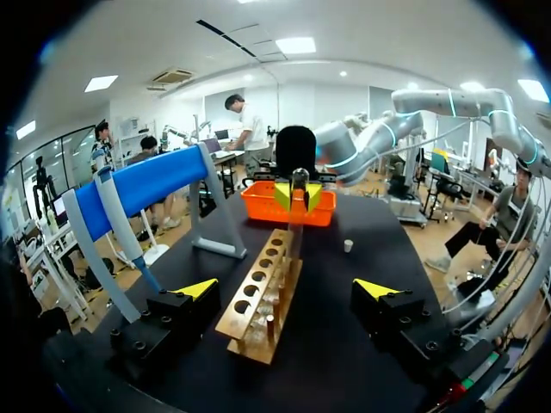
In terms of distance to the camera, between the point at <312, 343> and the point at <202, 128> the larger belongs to the point at <202, 128>.
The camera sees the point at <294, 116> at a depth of 468.0 centimeters.
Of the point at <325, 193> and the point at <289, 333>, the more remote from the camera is the point at <325, 193>.
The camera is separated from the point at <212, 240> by 49.1 centimeters.
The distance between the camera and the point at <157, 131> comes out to 373.8 centimeters.
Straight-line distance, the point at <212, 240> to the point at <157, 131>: 518.6 centimeters.
